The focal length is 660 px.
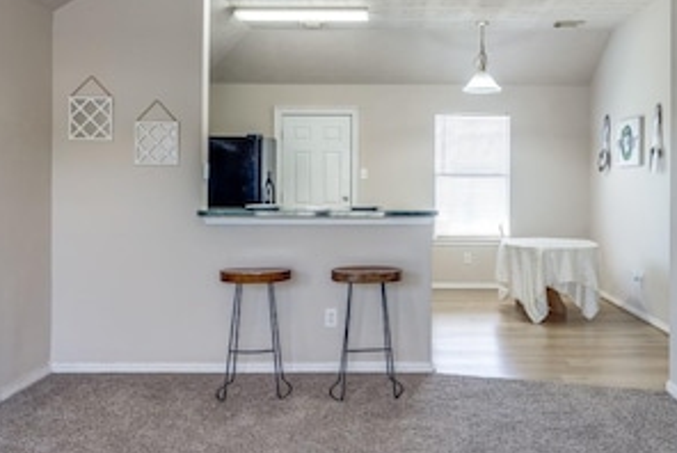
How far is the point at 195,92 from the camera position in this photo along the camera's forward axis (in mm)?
4128

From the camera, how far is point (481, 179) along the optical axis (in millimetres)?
7245

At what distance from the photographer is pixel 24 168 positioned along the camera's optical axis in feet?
13.1

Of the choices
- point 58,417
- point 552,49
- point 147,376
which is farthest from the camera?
point 552,49

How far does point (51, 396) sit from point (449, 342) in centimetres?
260

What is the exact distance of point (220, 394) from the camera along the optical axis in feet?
12.5

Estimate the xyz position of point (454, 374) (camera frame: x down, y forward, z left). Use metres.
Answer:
(0.90, 4.10, -0.73)

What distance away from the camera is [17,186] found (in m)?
3.92

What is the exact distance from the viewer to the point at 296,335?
4.21 metres

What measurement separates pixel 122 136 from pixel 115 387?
1.49 meters

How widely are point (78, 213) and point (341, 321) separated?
5.79ft

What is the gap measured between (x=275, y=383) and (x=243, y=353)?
327 millimetres

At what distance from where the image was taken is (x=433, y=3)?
5200 mm

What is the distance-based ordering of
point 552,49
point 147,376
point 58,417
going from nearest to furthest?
point 58,417 < point 147,376 < point 552,49

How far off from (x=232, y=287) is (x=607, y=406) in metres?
2.29

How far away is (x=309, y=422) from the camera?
3.40m

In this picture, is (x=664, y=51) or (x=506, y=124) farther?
(x=506, y=124)

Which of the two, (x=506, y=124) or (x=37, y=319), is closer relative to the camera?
(x=37, y=319)

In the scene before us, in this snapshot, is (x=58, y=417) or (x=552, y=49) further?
(x=552, y=49)

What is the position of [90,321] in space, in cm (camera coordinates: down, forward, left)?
(57, 434, 151)

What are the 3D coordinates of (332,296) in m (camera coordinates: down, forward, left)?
(0.42, 4.18, 0.01)

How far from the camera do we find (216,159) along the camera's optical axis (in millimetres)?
4300

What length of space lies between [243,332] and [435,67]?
12.6 feet
